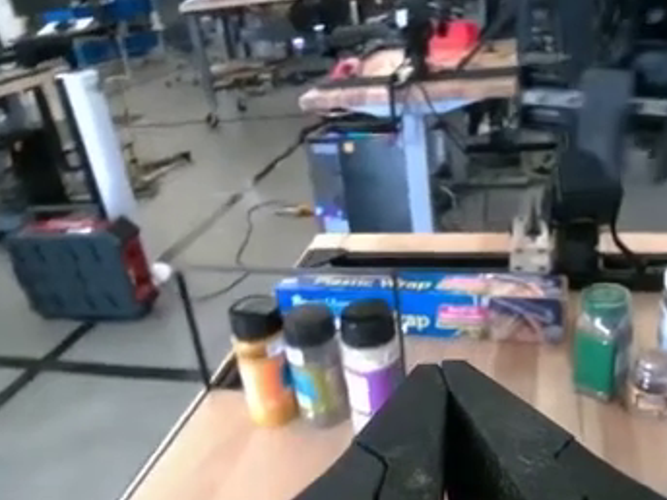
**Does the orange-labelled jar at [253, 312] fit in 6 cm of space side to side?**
yes

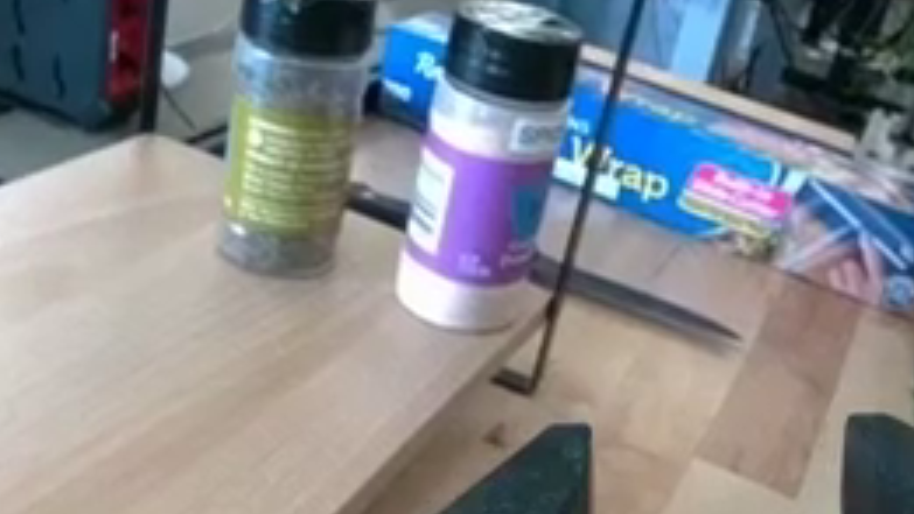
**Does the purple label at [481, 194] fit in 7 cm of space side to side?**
yes

